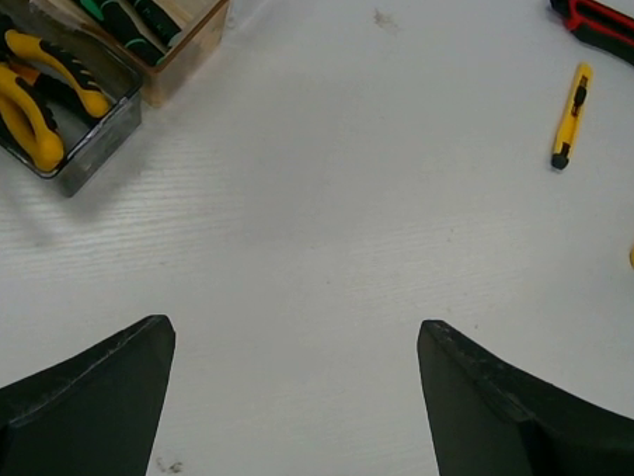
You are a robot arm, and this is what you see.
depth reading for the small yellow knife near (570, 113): 45.5 cm
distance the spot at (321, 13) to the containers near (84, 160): 21.1 cm
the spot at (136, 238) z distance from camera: 35.6 cm
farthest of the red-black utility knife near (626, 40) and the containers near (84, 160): the red-black utility knife
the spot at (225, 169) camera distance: 37.9 cm
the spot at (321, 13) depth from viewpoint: 41.9 cm
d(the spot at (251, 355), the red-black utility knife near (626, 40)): 40.3 cm
